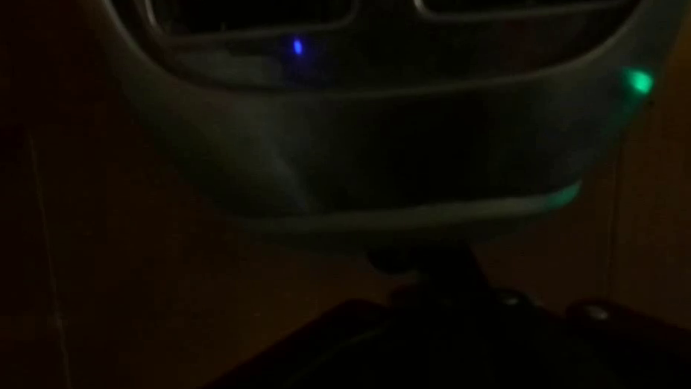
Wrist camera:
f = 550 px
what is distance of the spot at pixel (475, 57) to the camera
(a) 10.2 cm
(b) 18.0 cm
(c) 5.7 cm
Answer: a
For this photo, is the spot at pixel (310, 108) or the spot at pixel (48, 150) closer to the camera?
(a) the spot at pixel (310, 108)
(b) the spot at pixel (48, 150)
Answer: a
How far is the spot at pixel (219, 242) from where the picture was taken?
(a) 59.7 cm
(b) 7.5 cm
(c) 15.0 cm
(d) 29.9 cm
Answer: d
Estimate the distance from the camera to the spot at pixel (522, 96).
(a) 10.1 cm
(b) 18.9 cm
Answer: a
